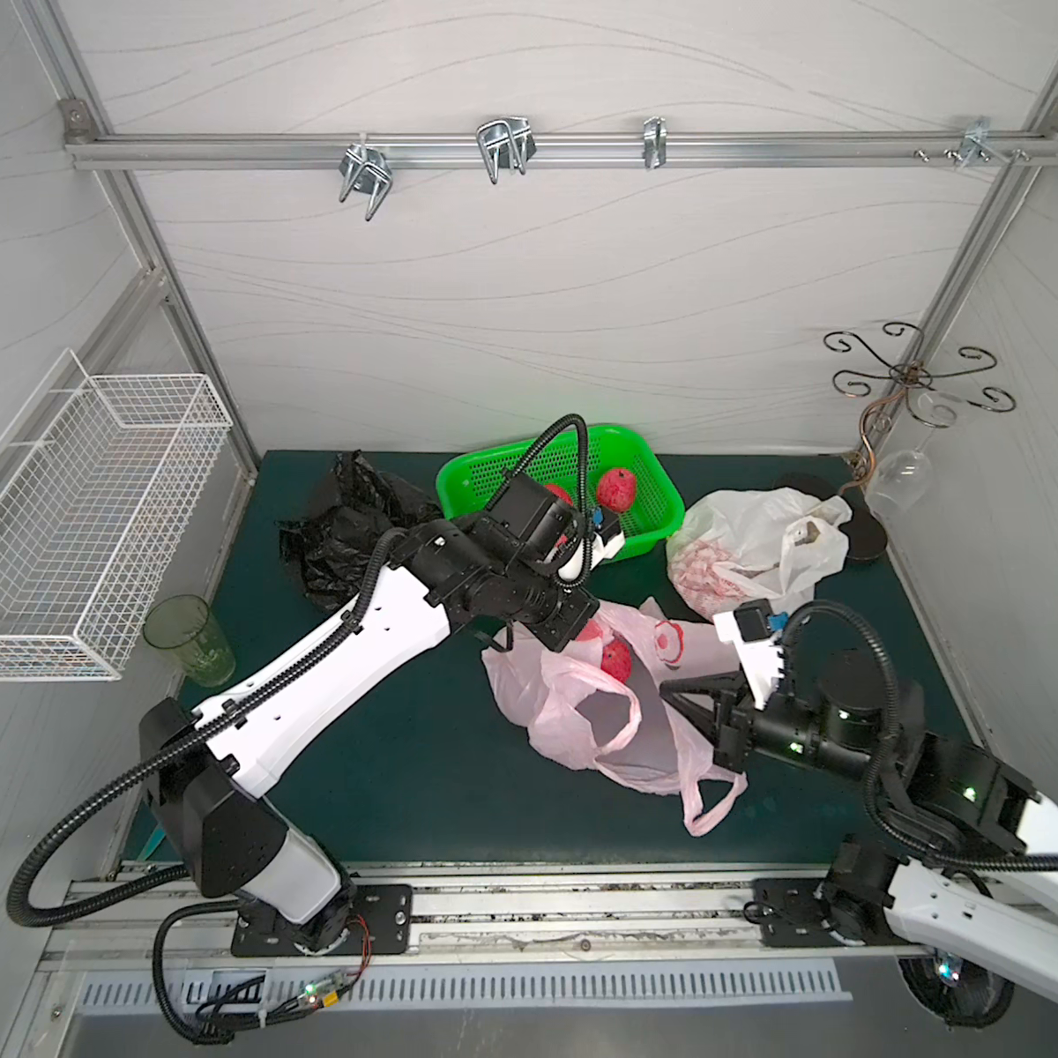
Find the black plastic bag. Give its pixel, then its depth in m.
(357, 515), 0.976 m
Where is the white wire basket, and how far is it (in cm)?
(51, 550), 70.4 cm
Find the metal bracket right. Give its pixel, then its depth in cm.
(975, 138), 78.3 cm
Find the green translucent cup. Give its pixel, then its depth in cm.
(178, 623), 85.8 cm
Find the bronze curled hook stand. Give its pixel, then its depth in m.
(932, 402), 0.831 m
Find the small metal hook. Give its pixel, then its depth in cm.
(655, 150), 80.3 cm
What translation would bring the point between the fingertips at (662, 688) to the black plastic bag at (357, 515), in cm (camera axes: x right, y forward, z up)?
-39.9, 31.7, 17.9
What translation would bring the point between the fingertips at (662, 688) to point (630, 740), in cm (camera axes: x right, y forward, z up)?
-4.0, -5.2, -3.5
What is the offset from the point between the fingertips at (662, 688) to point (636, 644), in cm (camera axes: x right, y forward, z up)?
-1.4, 8.2, 2.8
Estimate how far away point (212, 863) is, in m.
0.416
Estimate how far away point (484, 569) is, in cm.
50.4
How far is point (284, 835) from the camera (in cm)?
46.7
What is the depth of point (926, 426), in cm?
82.4
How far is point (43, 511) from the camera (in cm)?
70.1
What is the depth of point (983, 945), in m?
0.573
